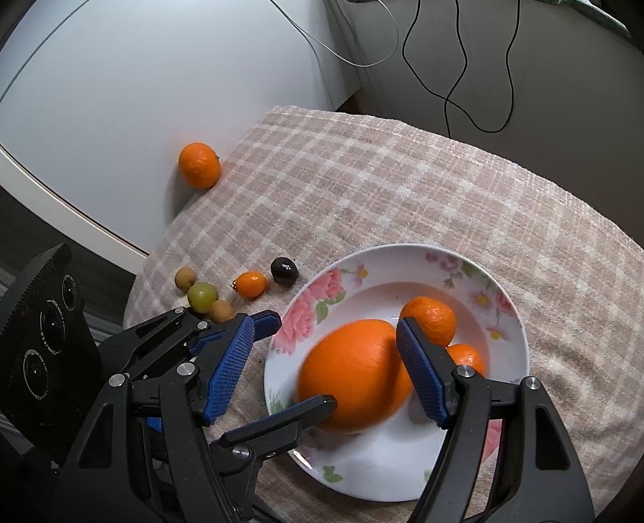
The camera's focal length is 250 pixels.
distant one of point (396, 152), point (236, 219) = Point (236, 219).
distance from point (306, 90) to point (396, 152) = 32.9 centimeters.
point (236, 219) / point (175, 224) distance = 13.8 centimeters.
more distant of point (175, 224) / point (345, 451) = Point (175, 224).
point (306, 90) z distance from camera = 44.4 centimeters.
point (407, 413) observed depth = 14.7 centimeters.
